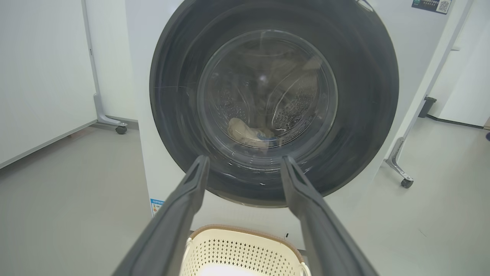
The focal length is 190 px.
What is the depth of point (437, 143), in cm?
171.3
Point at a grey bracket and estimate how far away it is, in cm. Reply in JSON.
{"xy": [390, 161], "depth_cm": 114.6}
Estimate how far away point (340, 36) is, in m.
0.307
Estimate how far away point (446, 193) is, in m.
1.005
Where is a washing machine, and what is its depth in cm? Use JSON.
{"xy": [274, 79], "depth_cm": 41.0}
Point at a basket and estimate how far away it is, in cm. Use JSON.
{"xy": [228, 250], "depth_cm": 52.3}
